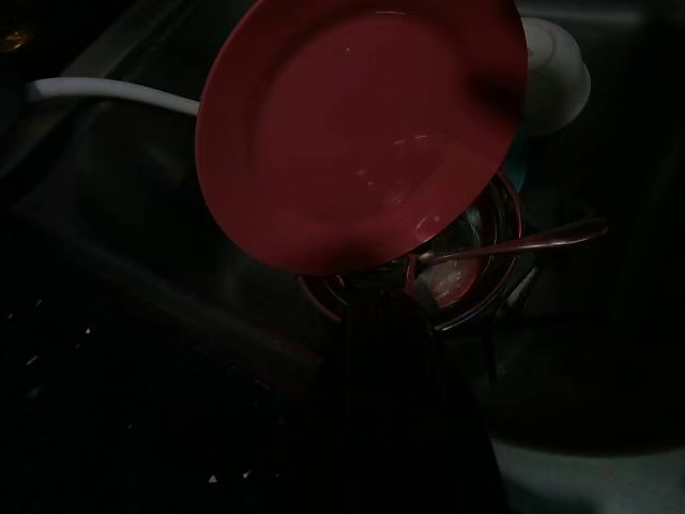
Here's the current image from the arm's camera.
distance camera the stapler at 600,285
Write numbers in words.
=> not in this picture
